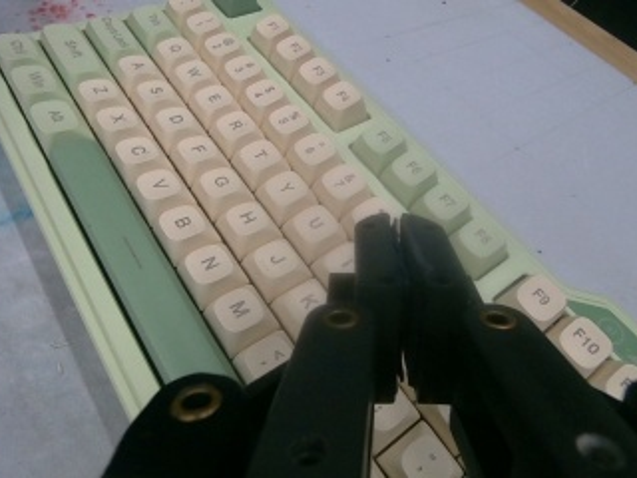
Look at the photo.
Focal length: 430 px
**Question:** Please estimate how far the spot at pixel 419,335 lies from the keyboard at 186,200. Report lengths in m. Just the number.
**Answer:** 0.108

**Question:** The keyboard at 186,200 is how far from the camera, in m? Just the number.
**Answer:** 0.158

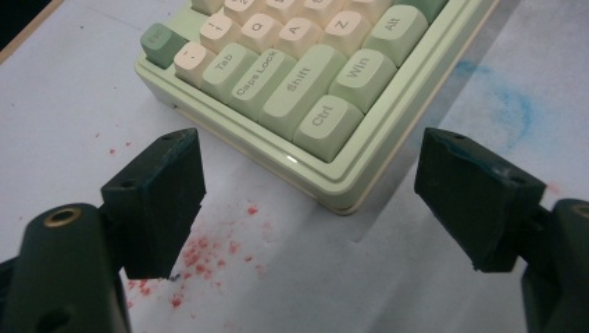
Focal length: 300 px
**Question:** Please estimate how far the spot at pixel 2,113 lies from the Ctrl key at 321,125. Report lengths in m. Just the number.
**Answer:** 0.298

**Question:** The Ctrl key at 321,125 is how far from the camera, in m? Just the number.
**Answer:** 0.107

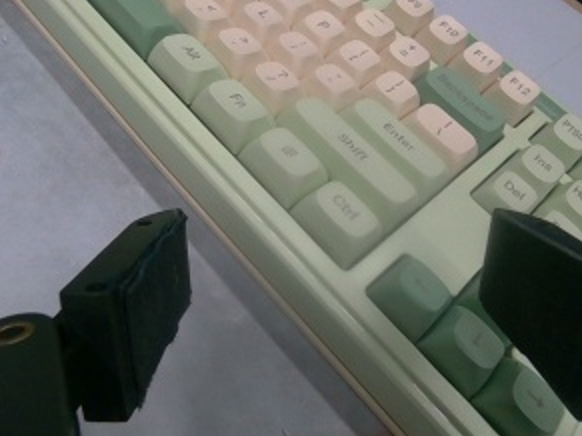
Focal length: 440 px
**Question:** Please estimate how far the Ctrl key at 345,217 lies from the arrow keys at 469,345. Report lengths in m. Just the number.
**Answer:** 0.045

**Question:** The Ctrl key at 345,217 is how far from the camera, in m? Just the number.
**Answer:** 0.119

